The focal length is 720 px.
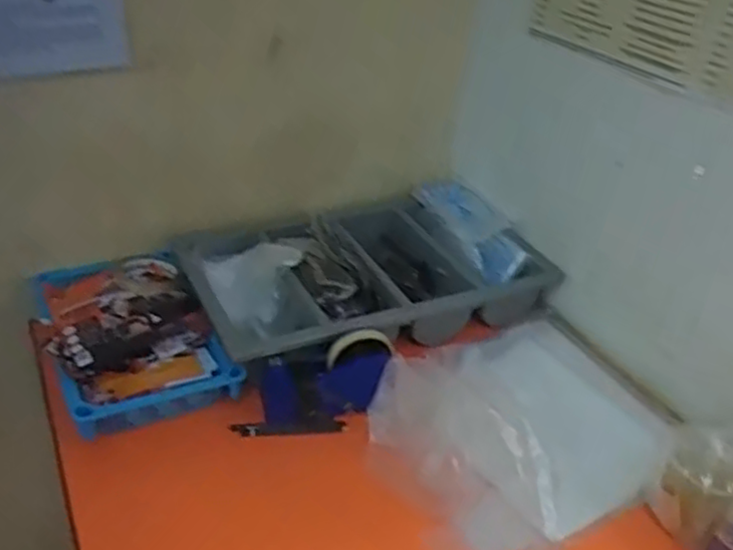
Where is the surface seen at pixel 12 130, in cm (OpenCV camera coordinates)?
(-32.8, -13.3, 66.3)

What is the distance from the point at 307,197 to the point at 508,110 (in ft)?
1.17

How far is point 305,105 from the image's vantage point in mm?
1143

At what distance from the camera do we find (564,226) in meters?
1.06

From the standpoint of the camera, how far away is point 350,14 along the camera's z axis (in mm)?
1115

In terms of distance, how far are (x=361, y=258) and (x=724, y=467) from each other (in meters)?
0.52

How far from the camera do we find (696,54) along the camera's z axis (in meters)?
0.81

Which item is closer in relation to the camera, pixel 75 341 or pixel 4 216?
pixel 4 216

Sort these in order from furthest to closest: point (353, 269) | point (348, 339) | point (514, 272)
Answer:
point (514, 272) > point (353, 269) > point (348, 339)

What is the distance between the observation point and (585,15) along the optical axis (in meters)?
0.97

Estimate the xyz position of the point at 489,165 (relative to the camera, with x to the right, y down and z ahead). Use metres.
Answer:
(0.199, -0.178, 1.157)

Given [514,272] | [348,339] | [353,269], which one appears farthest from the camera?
[514,272]

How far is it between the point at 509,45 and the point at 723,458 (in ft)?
2.15

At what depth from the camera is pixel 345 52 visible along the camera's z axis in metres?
1.14

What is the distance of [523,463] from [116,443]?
0.45 m

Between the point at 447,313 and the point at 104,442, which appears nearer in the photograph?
the point at 104,442

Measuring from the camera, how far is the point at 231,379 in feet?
2.83

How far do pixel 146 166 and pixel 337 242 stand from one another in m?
0.30

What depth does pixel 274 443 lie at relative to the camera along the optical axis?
85.7 cm

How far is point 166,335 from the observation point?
0.93 m

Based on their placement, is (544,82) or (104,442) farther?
(544,82)

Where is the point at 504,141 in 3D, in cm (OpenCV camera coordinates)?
(21.8, -21.2, 113.1)

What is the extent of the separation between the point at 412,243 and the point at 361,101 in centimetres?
25.6
